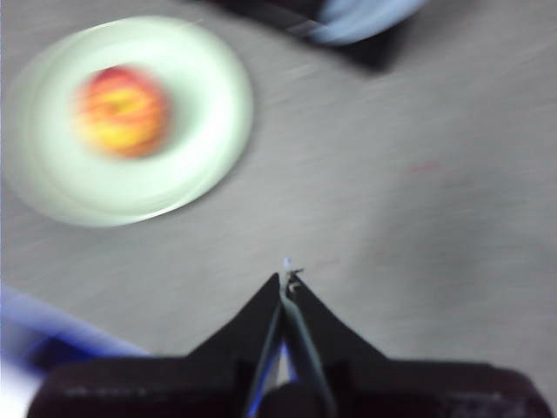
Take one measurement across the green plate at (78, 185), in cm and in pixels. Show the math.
Actual size ≈ 19.2 cm
Edges: (101, 25), (149, 217)
Size in pixels = √((149 − 101)² + (217 − 25)²) = 198 px
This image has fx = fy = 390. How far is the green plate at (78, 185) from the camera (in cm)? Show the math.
Distance = focal length × actual size / size in pixels = 390 × 19.2 / 198 = 37.8 cm
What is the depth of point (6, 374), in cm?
30.5
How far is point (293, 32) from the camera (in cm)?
40.3
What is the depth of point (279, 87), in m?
0.399
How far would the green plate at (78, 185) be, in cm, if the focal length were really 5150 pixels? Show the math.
Distance = focal length × actual size / size in pixels = 5150 × 19.2 / 198 = 499.4 cm
